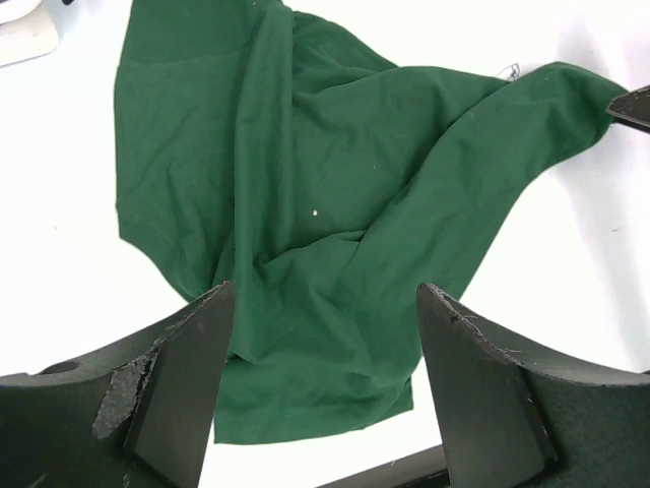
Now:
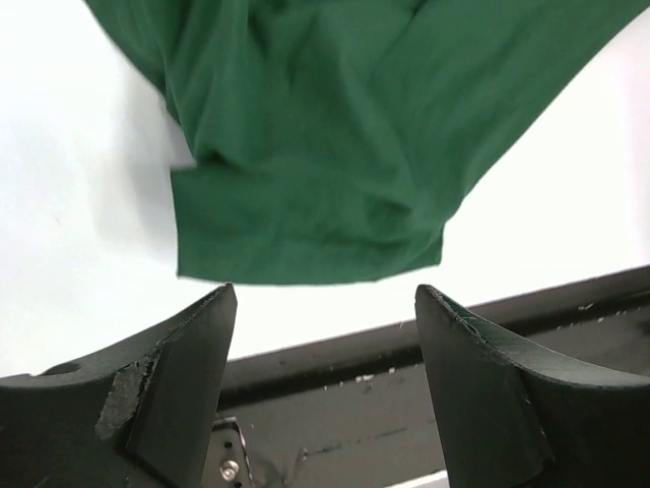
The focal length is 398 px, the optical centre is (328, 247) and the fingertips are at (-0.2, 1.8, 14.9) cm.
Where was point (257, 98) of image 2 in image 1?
[261, 314]
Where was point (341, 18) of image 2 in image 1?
[309, 259]
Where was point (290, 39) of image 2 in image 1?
[279, 274]
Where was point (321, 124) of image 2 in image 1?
[303, 326]
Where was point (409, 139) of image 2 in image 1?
[371, 320]
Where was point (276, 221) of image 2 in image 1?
[280, 394]
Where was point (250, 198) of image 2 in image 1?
[260, 381]
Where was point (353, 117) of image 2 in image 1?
[322, 321]
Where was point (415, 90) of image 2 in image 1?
[371, 285]
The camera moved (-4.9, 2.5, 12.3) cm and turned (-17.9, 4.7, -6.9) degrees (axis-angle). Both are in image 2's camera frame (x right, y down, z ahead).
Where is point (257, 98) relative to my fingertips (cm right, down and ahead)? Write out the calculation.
Match in image 1: (261, 314)
Lens distortion: small
Corrected for the turn = (261, 314) rotated by (17.9, -4.7, 6.9) degrees = (227, 178)
Shift in y = 178 - 98 = 80 px
Pixels from centre = 178 - 247 = -69 px
Depth = (focal length * move down - pixels from centre * move ahead) / shift = (398 * 2.5 - (-69) * 12.3) / 80 = (995 - (-848.7)) / 80 = 1843.7 / 80 = 23.0 cm
Right of the camera = (x - centre x) * depth / focal length = (257 - 328) * 23.0 / 398 = -4.1 cm
Down from the camera = (y - centre y) * depth / focal length = (98 - 247) * 23.0 / 398 = -8.6 cm
From the fingertips = (right, down, depth) - fingertips = (-4.1, -8.6, 23.0) - (-0.2, 1.8, 14.9) = (-3.9, -10.4, 8.1) cm
Between the fingers? no
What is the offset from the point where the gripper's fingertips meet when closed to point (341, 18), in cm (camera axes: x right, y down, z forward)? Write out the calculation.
Match in image 1: (309, 259)
Lens distortion: small
Corrected for the turn = (309, 259) rotated by (17.9, -4.7, 6.9) degrees = (281, 127)
Shift in y = 127 - 18 = 109 px
Pixels from centre = 127 - 247 = -120 px
Depth = (focal length * move down - pixels from centre * move ahead) / shift = (398 * 2.5 - (-120) * 12.3) / 109 = (995 - (-1476)) / 109 = 2471 / 109 = 22.7 cm
Right of the camera = (x - centre x) * depth / focal length = (341 - 328) * 22.7 / 398 = 0.7 cm
Down from the camera = (y - centre y) * depth / focal length = (18 - 247) * 22.7 / 398 = -13.1 cm
From the fingertips = (right, down, depth) - fingertips = (0.7, -13.1, 22.7) - (-0.2, 1.8, 14.9) = (0.9, -14.9, 7.8) cm
Between the fingers? no
